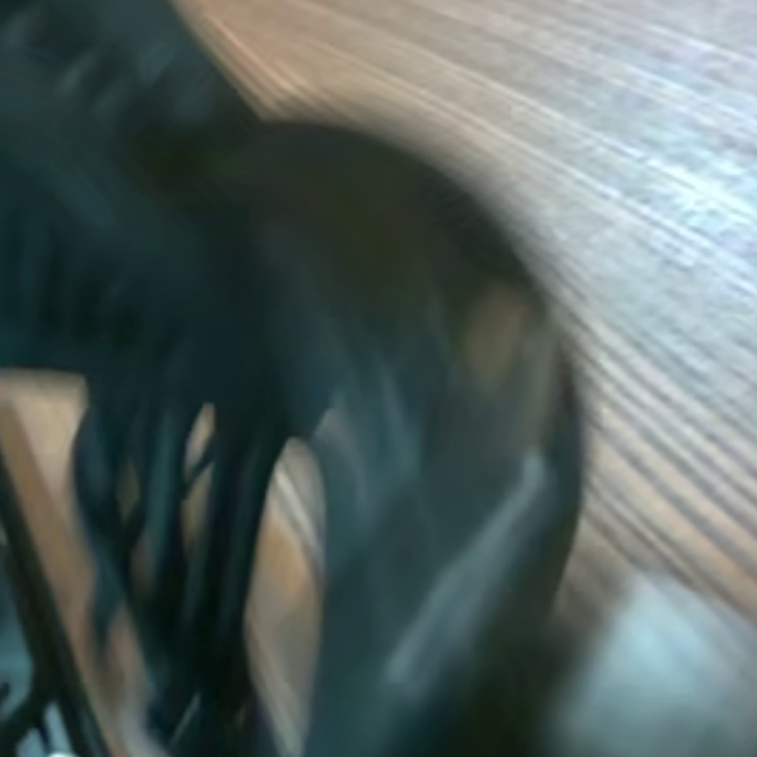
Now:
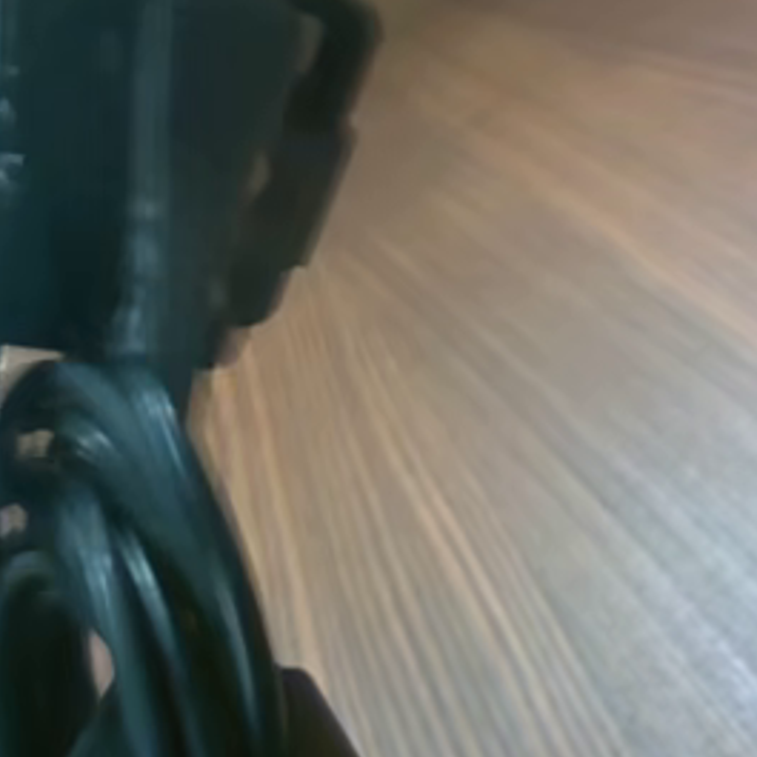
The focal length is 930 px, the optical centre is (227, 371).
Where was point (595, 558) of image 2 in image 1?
[498, 133]
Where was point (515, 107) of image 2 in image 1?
out of view
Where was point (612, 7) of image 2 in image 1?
out of view
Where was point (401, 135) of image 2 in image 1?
out of view
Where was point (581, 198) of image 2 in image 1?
out of view
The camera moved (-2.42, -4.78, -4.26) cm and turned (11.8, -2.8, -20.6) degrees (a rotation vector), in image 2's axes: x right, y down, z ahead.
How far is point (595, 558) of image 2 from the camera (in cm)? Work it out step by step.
Same point in image 1: (498, 133)
Lens distortion: small
Without the rotation = (498, 133) rotated by (-11.8, 2.8, 20.6) degrees = (574, 440)
Disparity in y = 440 − 558 = -118 px
Pixels from centre = 440 − 371 = 69 px
Depth = (focal length × move down − pixels from centre × move ahead) ÷ disparity = (930 × (-4.78) − 69 × (-4.26)) ÷ (-118) = (-4445.4 − (-293.94)) ÷ (-118) = -4151.46 ÷ (-118) = 35.2 cm
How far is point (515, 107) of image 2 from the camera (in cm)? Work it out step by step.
Same point in image 1: out of view, so can't triangulate
Depth ≈ 62.6 cm
